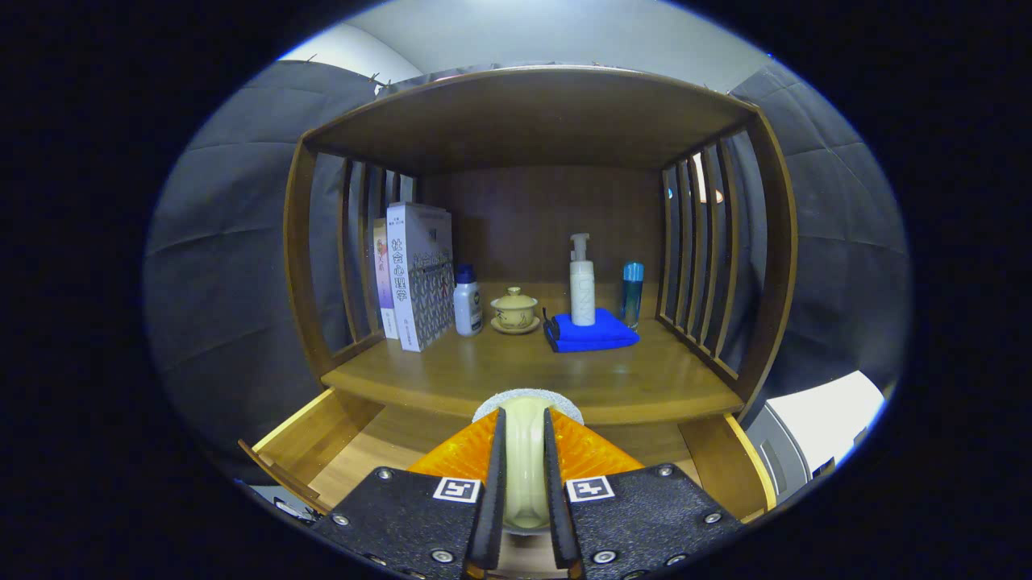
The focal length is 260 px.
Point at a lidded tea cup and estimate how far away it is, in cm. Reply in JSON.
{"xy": [515, 310], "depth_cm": 43.1}
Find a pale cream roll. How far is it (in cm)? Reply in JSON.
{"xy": [526, 459], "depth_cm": 9.7}
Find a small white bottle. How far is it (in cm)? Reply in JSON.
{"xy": [467, 302], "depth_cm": 42.5}
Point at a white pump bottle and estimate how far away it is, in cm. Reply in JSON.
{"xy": [582, 281], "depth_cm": 44.3}
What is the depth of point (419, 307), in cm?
38.3
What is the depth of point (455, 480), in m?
0.062
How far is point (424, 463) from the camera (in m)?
0.077
